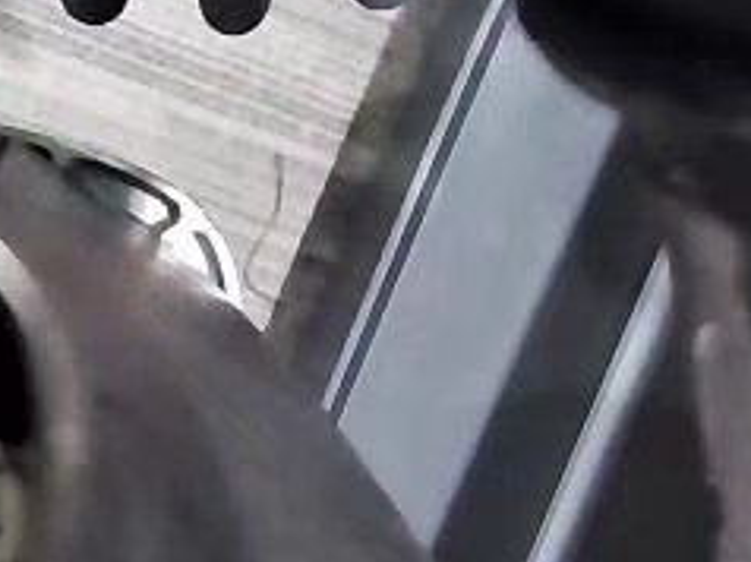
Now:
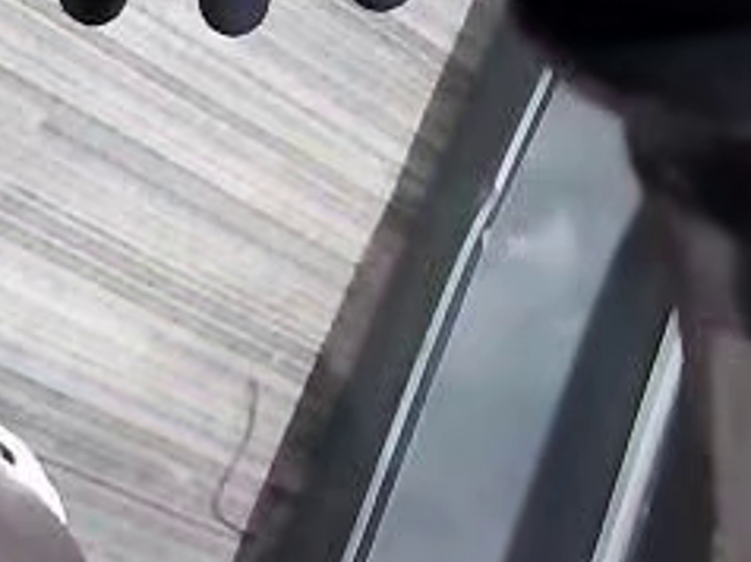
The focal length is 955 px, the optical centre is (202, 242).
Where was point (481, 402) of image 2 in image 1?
[504, 169]
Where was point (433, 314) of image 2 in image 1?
[451, 78]
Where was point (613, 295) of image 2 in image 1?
hidden
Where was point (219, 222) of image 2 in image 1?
out of view
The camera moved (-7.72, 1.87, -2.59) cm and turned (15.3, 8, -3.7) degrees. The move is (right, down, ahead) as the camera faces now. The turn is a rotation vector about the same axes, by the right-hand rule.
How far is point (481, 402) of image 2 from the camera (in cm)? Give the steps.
Match in image 1: (504, 169)
Lens distortion: small
Corrected for the turn = (504, 169) rotated by (-15.3, -8, 3.7) degrees = (362, 440)
Disparity in x = 362 - 481 = -119 px
Pixels from centre = 362 - 202 = 160 px
Depth = (focal length * move right - pixels from centre * move ahead) / disparity = (955 * (-7.72) - 160 * (-2.59)) / (-119) = (-7372.6 - (-414.4)) / (-119) = -6958.2 / (-119) = 58.5 cm
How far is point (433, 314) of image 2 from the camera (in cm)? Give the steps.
Match in image 1: (451, 78)
Lens distortion: small
Corrected for the turn = (451, 78) rotated by (-15.3, -8, 3.7) degrees = (312, 348)
Disparity in x = 312 - 433 = -121 px
Pixels from centre = 312 - 202 = 110 px
Depth = (focal length * move right - pixels from centre * move ahead) / disparity = (955 * (-7.72) - 110 * (-2.59)) / (-121) = (-7372.6 - (-284.9)) / (-121) = -7087.7 / (-121) = 58.6 cm
